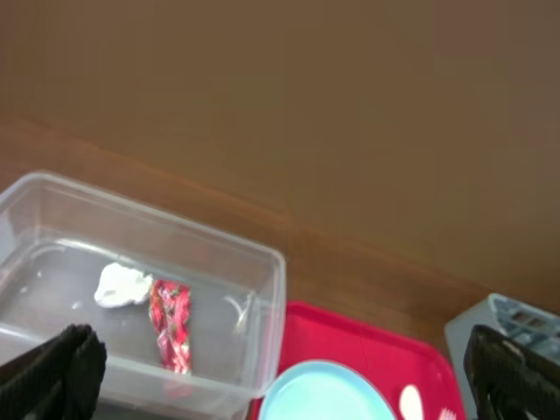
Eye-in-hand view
**Question:** Looking at this frame, how far are the fingertips from the small light blue bowl at <320, 391> in millimetres? Leave out the unit.
**Answer:** 423

